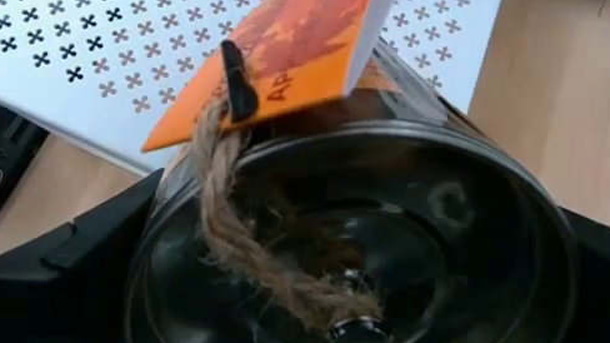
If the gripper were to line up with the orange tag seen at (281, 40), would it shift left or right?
left

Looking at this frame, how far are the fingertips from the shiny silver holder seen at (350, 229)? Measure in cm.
approximately 3.4 cm

